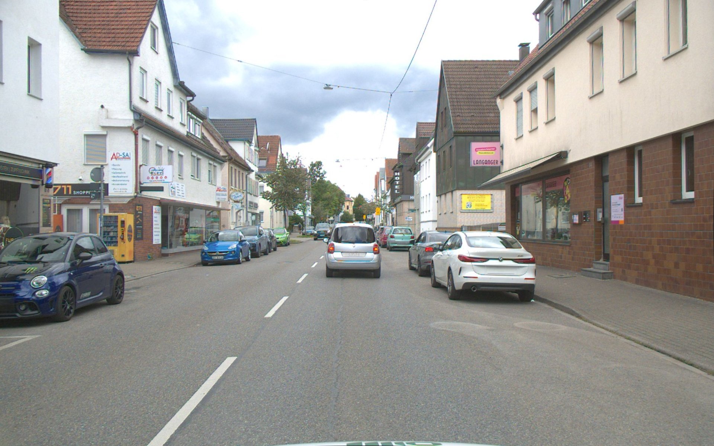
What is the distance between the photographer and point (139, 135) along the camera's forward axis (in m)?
25.9

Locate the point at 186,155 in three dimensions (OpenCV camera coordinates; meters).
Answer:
(-9.84, -3.37, 33.42)

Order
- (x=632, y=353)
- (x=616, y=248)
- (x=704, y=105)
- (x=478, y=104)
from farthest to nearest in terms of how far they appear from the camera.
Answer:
1. (x=478, y=104)
2. (x=616, y=248)
3. (x=704, y=105)
4. (x=632, y=353)

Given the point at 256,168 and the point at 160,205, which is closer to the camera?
the point at 160,205

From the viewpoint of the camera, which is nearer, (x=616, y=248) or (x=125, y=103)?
(x=616, y=248)

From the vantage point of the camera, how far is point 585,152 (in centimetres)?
1685

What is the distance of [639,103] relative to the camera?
1372 centimetres

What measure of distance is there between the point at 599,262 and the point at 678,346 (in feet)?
28.6

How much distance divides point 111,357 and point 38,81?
13.2 m

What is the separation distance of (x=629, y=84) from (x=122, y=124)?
19.9 meters

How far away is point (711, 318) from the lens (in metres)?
9.52

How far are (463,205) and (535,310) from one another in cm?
2647

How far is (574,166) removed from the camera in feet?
59.3

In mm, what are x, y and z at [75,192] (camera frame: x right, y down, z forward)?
(-12145, -1078, 25367)

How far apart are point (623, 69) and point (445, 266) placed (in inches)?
249

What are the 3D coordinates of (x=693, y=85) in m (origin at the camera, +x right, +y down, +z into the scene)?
(6.35, -2.45, 11.54)

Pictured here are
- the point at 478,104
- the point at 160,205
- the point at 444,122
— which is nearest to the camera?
the point at 160,205

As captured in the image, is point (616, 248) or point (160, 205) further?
point (160, 205)

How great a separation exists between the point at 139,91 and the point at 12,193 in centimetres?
924

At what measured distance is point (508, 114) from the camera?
2491cm

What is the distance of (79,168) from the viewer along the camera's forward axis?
25.5 m

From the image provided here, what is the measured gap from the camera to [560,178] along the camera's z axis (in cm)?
1956

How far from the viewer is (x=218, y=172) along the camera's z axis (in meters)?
41.3
